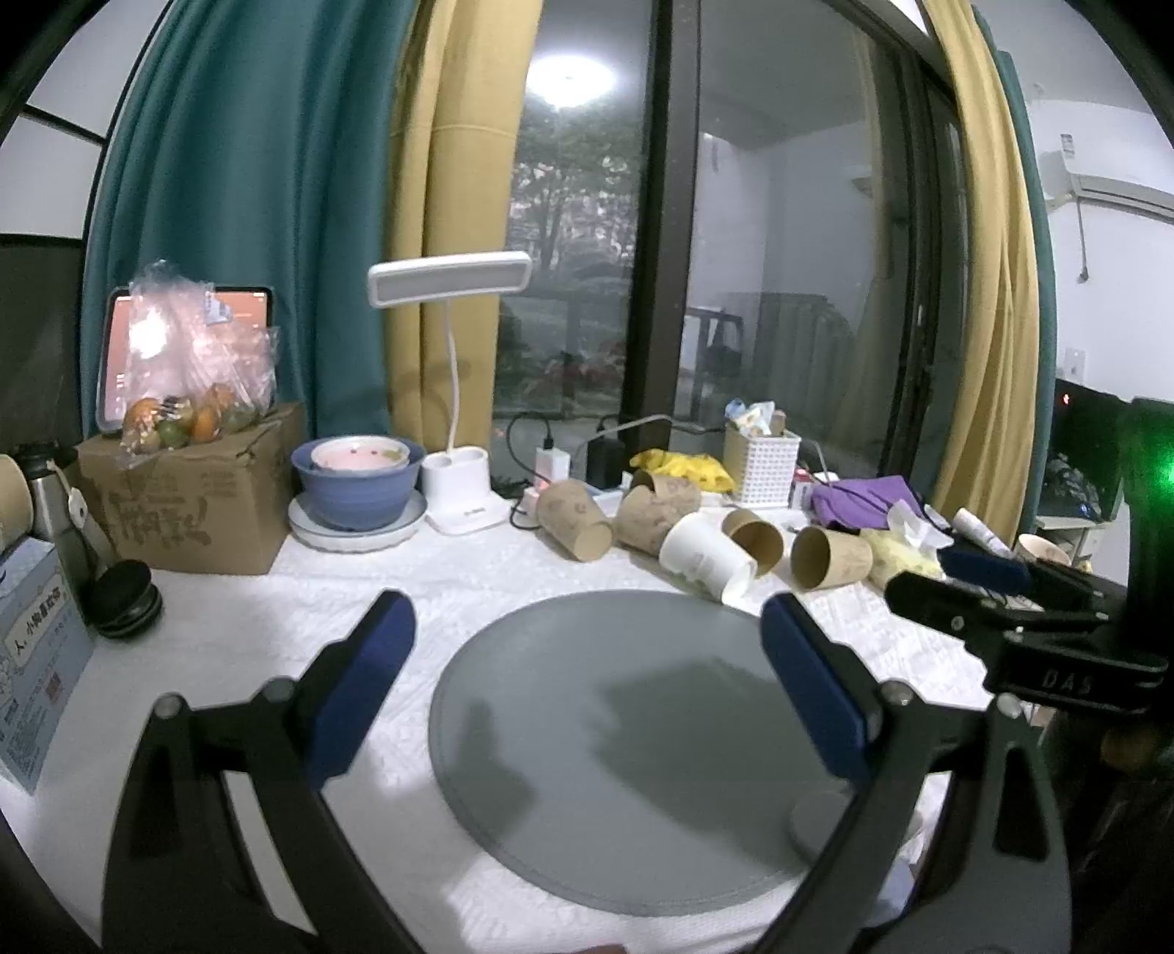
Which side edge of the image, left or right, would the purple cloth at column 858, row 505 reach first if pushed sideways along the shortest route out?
Right.
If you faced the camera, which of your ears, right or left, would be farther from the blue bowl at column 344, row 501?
Left.
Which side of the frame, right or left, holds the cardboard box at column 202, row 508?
Left.
